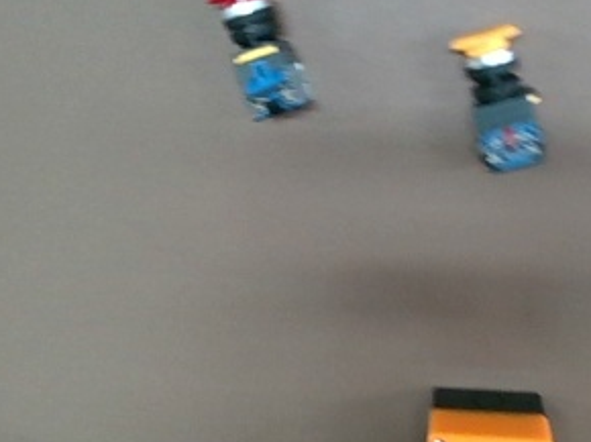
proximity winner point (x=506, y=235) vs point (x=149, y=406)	point (x=506, y=235)
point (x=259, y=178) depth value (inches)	19.6
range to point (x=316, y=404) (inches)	21.0
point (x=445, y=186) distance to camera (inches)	18.8
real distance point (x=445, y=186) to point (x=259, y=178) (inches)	4.5
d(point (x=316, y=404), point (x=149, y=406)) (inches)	4.5
